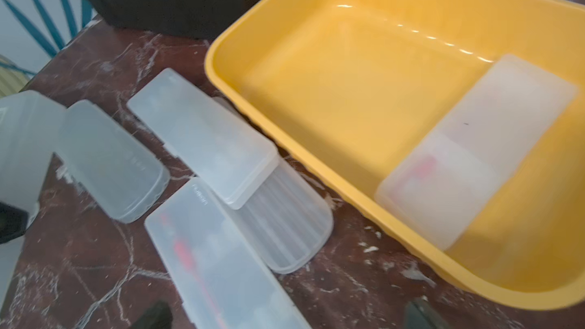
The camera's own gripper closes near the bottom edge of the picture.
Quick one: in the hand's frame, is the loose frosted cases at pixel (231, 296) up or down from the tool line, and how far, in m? down by 0.11
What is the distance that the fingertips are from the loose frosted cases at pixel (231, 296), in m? 0.15
